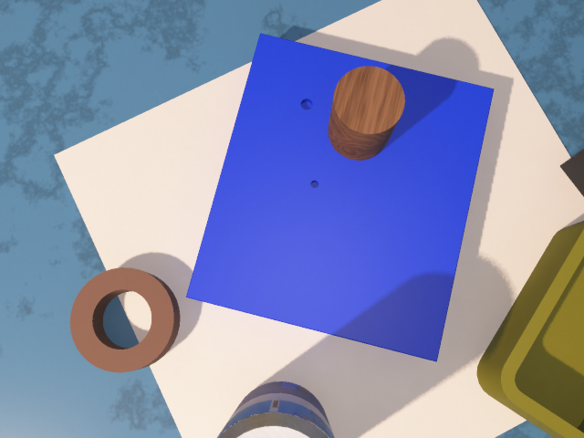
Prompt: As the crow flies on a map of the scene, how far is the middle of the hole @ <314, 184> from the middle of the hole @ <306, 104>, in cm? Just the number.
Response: 4.6

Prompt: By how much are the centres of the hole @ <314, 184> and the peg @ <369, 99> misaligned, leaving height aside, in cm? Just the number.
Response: 3.9

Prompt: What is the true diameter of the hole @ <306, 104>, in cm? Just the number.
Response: 0.7

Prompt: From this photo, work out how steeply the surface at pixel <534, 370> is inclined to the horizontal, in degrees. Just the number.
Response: 0

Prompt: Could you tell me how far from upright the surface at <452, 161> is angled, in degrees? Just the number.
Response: 90

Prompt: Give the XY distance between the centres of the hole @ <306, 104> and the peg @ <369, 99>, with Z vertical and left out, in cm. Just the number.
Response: 3.3

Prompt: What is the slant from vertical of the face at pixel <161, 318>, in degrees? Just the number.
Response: 90

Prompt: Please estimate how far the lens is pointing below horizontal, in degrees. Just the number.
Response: 80

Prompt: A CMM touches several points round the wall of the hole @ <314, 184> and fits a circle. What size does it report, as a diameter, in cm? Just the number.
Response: 0.4

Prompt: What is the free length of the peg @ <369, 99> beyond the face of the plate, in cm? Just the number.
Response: 4.8

